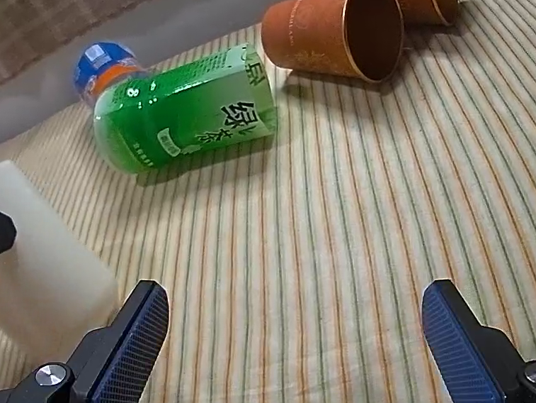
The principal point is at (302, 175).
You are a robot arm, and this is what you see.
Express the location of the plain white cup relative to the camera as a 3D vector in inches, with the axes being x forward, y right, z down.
(7.2, -4.8, 2.3)

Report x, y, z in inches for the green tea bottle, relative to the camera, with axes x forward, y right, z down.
(10.3, -1.9, -1.7)

